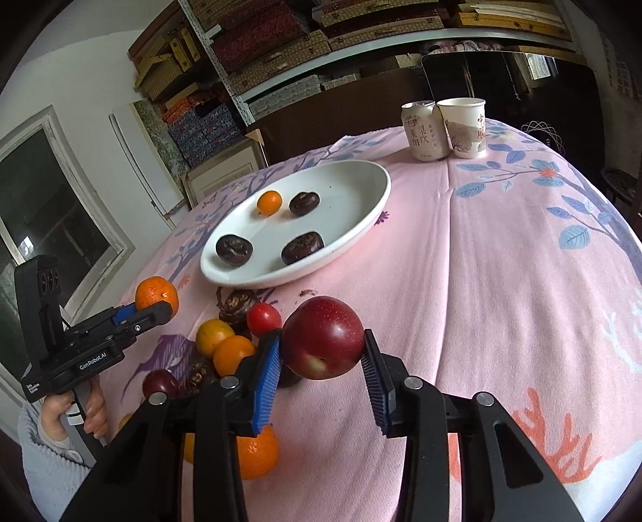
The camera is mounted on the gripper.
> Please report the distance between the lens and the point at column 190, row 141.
About 128.9 cm.
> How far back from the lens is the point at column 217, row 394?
Its depth is about 6.6 cm.
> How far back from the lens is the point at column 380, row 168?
I'd say 27.7 cm.
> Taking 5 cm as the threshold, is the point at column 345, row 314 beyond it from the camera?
yes
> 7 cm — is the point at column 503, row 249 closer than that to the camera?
no
